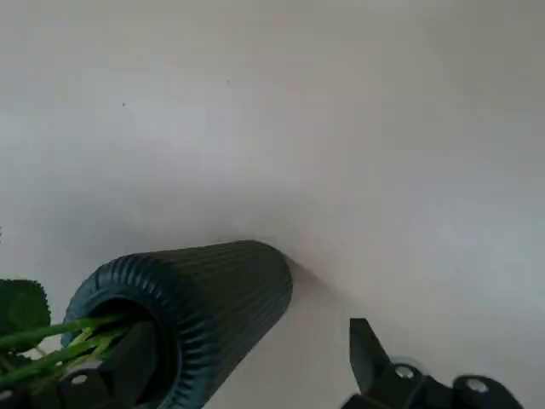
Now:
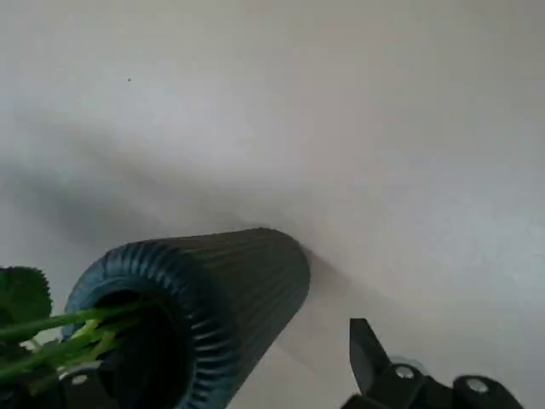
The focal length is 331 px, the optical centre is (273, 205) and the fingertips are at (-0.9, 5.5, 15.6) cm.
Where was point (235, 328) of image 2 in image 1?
[218, 334]
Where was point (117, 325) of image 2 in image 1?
[112, 332]
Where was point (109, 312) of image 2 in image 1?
[103, 320]
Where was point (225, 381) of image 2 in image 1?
[206, 380]
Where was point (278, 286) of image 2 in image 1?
[261, 296]
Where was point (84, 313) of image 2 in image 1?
[81, 321]
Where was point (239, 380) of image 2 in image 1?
[219, 380]
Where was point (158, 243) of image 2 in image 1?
[144, 256]
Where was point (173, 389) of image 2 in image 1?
[160, 388]
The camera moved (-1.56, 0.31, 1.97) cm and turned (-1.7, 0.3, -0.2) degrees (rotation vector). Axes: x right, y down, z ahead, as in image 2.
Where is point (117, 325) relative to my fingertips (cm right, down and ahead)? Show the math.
In image 1: (112, 332)
Lens distortion: small
Without the rotation = (112, 332) rotated by (1.7, -0.3, 0.2) degrees = (111, 321)
Shift in x = 111 - 117 = -6 px, too small to triangulate
Depth ~ 14.9 cm
Right of the camera = (x - centre x) * depth / focal length = (117 - 273) * 14.9 / 331 = -7.0 cm
Down from the camera = (y - centre y) * depth / focal length = (325 - 205) * 14.9 / 331 = 5.4 cm
From the fingertips = (right, down, depth) - fingertips = (-7.0, 5.4, 14.9) - (-0.9, 5.5, 15.6) = (-6.1, -0.1, -0.7) cm
Is that point where the fingertips would close? no
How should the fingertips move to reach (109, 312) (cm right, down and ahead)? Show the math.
In image 1: (103, 320)
Lens distortion: small
Without the rotation = (103, 320) rotated by (1.7, -0.3, 0.2) degrees = (102, 309)
Shift in x = 102 - 109 = -7 px, too small to triangulate
Depth ~ 15.1 cm
Right of the camera = (x - centre x) * depth / focal length = (109 - 273) * 15.1 / 331 = -7.5 cm
Down from the camera = (y - centre y) * depth / focal length = (312 - 205) * 15.1 / 331 = 4.9 cm
From the fingertips = (right, down, depth) - fingertips = (-7.5, 4.9, 15.1) - (-0.9, 5.5, 15.6) = (-6.6, -0.6, -0.5) cm
Is that point where the fingertips would close? no
